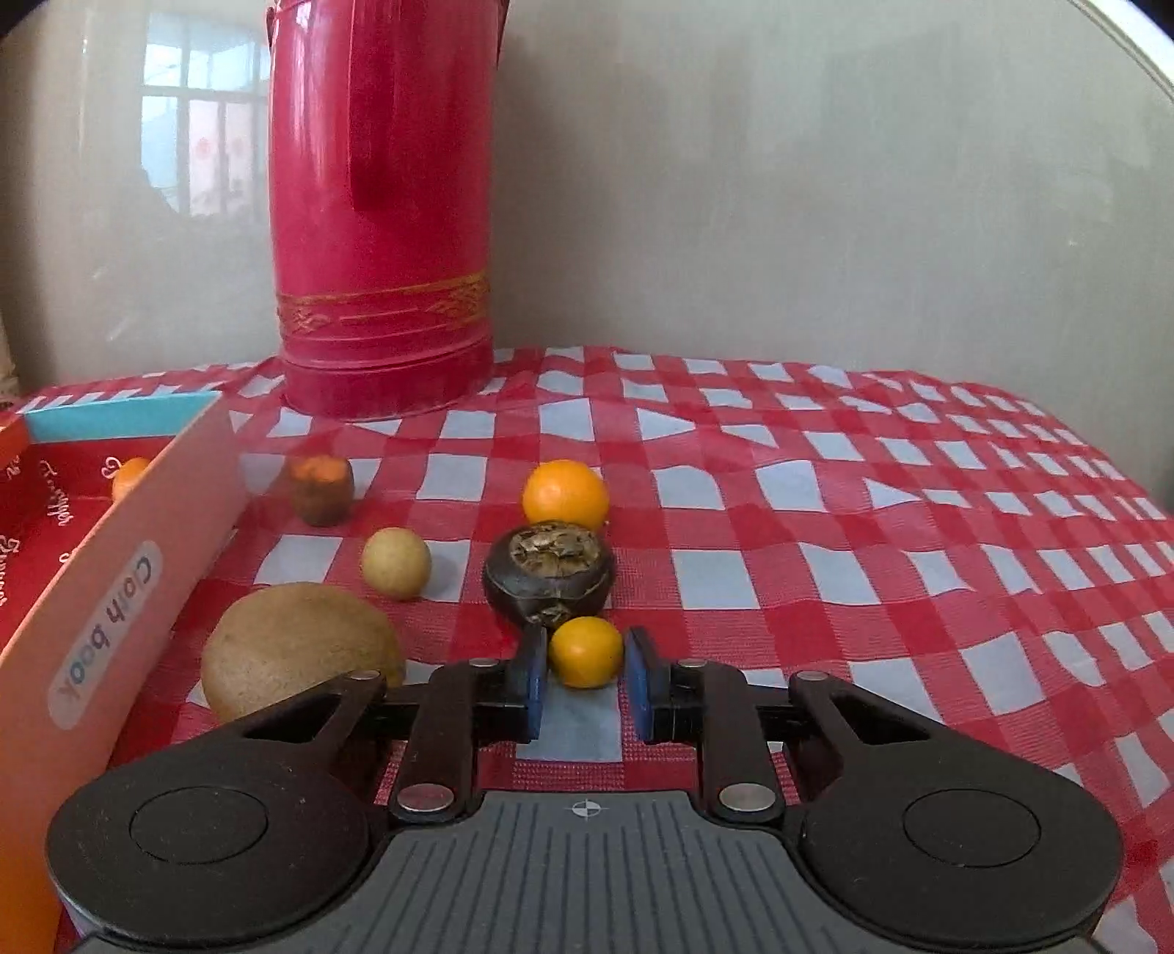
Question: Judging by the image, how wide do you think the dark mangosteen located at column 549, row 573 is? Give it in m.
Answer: ~0.043 meters

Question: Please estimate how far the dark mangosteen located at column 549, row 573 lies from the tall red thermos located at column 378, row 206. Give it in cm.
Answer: ~21.4 centimeters

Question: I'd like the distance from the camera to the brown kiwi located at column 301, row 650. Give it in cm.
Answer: ~12.0 centimeters

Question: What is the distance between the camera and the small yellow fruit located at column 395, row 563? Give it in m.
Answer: ~0.179 meters

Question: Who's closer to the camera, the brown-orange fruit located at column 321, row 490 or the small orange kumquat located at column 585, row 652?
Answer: the small orange kumquat

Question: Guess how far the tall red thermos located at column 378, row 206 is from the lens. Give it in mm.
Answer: ~241 millimeters

